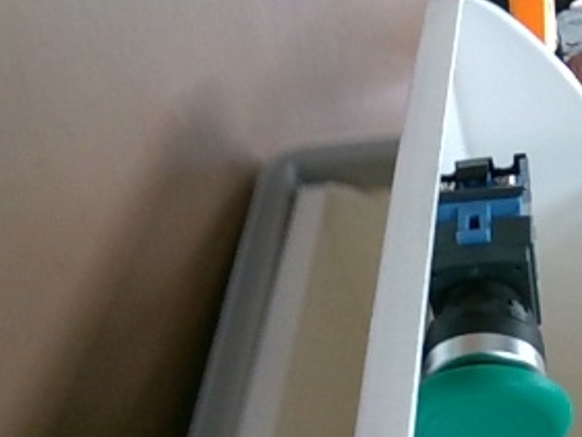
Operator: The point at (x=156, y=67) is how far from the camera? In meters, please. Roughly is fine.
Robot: around 0.26 m
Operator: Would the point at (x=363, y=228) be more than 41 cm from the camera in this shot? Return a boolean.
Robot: false
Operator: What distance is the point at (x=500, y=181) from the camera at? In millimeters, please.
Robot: around 202 mm
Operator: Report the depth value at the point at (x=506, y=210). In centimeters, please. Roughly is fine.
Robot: around 19 cm
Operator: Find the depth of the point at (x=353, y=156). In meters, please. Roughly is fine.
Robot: around 0.31 m
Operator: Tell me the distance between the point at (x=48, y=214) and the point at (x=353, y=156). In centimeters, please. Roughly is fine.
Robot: around 13 cm
